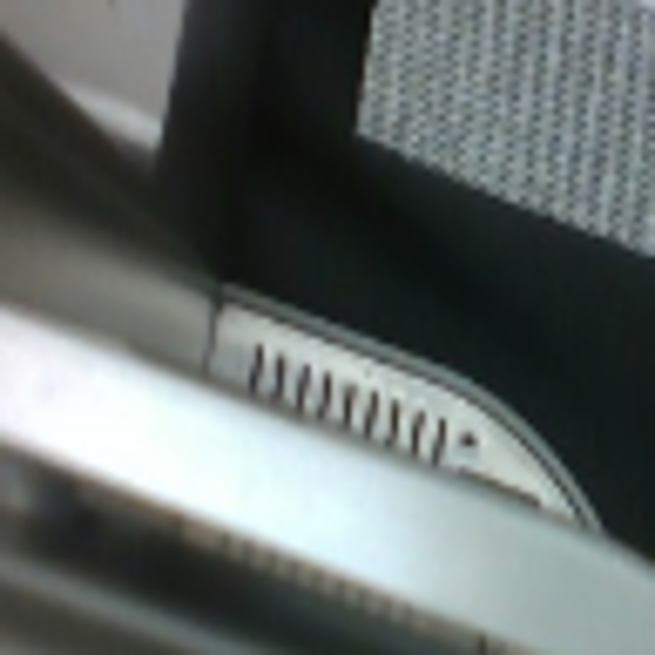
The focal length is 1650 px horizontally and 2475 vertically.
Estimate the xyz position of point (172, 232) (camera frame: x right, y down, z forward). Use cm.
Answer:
(-2.9, -1.2, 32.0)

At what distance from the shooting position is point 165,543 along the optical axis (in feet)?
0.451

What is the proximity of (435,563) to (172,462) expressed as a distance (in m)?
0.021

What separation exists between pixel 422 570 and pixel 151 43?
17.4 cm

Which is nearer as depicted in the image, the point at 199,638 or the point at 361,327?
the point at 199,638

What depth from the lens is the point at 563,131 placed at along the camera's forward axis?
0.424 meters

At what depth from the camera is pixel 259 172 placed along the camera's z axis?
0.422m

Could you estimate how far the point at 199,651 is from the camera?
0.121 metres

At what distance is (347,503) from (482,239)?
11.65 inches

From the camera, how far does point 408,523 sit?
129mm

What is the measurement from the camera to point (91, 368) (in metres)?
0.133

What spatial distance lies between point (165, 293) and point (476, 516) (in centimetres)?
20.3

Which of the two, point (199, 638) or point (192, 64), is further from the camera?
point (192, 64)

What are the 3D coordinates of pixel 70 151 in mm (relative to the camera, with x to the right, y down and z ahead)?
(-34, -15, 229)

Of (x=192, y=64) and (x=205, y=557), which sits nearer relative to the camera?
(x=205, y=557)

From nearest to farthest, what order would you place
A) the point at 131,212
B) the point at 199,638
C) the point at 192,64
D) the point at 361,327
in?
the point at 199,638 → the point at 131,212 → the point at 192,64 → the point at 361,327

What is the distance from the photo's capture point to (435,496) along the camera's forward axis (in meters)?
0.129

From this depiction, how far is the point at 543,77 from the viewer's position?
425 millimetres

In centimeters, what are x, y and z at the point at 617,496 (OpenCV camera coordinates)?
(7.4, 2.9, 41.8)

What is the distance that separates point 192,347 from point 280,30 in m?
0.075

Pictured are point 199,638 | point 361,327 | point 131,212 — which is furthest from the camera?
point 361,327

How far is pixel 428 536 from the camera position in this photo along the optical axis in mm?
128

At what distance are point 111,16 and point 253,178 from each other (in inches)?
5.16
